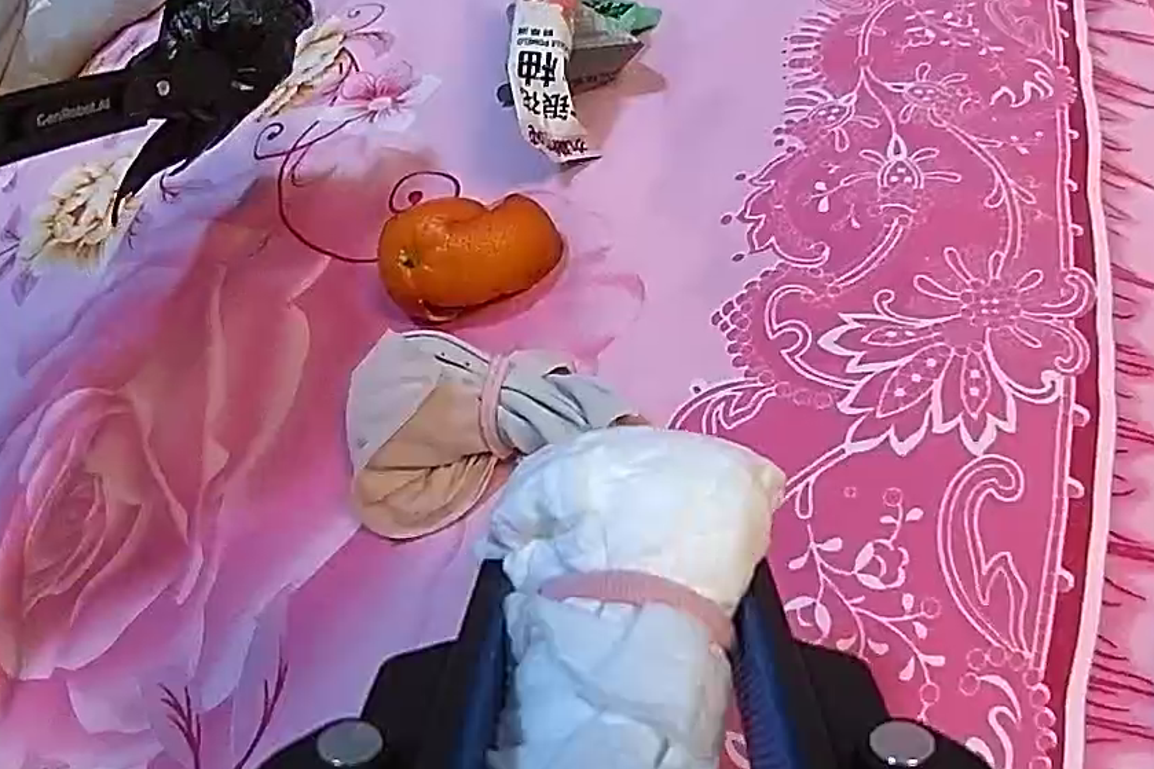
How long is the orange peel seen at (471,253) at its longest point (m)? 0.065 meters
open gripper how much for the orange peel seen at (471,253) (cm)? 4.1 centimeters
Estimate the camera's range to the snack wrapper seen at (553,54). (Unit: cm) 32.2 centimeters
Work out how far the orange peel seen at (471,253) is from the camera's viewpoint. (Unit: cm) 28.2 centimeters
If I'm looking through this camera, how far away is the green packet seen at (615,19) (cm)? 36.5 centimeters
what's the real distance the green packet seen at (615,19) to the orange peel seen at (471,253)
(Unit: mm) 154 millimeters
